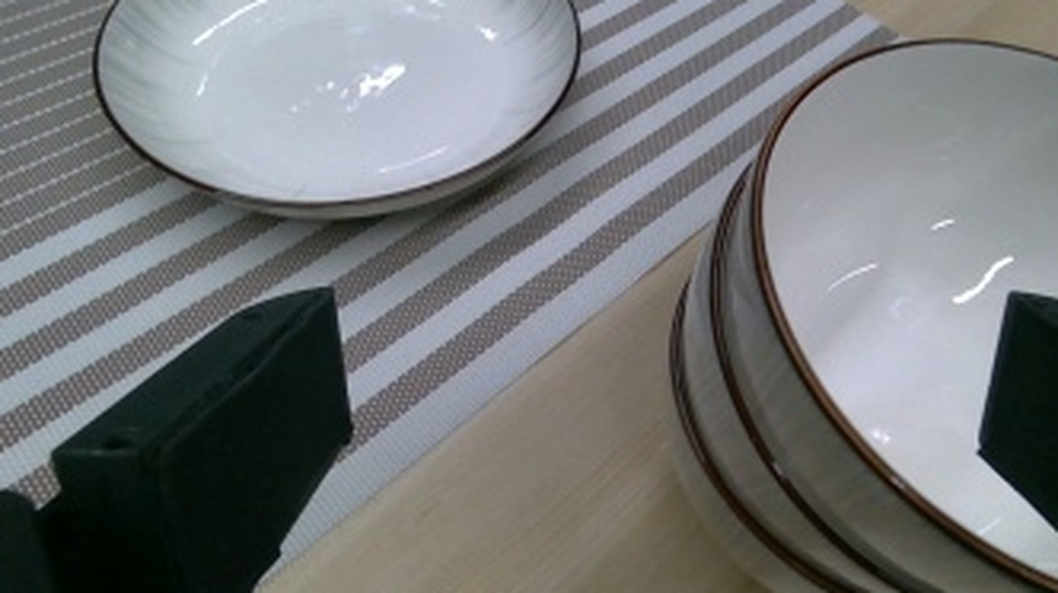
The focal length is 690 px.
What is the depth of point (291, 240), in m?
0.252
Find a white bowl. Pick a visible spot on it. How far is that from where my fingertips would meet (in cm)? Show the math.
Where the fingertips would meet: at (661, 330), depth ≈ 11.4 cm
White bowl: at (336, 52), depth ≈ 29.8 cm
Ahead = object depth - fingertip depth = 29.8 - 11.4 = 18.4 cm
Right of the fingertips ≈ -12.5 cm
Down from the fingertips ≈ -10.8 cm
Straight-line distance = sqrt(ahead^2 + right^2 + down^2) = sqrt(18.4^2 + (-12.5)^2 + (-10.8)^2) = 24.7 cm
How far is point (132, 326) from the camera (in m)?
0.227
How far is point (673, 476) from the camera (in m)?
0.219
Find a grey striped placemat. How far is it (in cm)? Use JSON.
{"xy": [94, 263], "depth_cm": 23.9}
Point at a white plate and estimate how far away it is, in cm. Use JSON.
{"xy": [967, 176], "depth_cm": 16.5}
